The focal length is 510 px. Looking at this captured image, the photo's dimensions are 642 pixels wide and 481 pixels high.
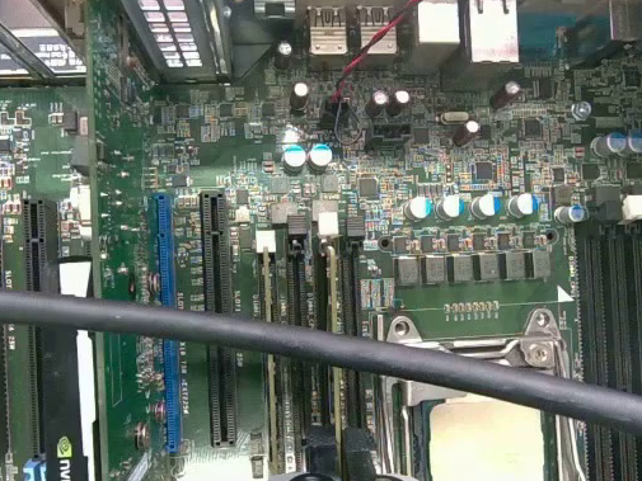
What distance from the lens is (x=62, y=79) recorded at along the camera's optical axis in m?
0.180

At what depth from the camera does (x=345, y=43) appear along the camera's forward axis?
17.9cm

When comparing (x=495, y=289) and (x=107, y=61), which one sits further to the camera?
(x=495, y=289)

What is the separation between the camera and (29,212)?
17.1cm

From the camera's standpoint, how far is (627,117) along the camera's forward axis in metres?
0.206

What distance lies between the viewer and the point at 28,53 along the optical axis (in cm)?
16.1

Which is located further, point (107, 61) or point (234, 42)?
point (234, 42)

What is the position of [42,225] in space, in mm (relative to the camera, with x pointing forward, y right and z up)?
(172, -97, 5)

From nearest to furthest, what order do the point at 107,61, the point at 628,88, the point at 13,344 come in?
the point at 107,61
the point at 13,344
the point at 628,88

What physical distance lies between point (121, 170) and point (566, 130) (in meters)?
0.168

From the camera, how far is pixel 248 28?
18.3 cm

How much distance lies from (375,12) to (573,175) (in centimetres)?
10.0

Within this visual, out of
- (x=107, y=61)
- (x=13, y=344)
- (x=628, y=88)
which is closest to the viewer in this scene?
(x=107, y=61)

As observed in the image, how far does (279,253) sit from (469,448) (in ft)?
0.330

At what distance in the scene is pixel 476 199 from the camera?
0.192m

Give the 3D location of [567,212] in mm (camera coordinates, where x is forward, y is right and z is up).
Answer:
(192, 93, 11)

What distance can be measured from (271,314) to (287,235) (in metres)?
0.031

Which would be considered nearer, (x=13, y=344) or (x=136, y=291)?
(x=136, y=291)

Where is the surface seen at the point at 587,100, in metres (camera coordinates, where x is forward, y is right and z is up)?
(0.205, 0.107, 0.056)

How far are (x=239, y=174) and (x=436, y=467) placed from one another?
0.428ft

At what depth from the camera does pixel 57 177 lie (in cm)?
18.1

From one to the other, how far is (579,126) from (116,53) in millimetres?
172

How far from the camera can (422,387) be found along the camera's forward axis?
183mm
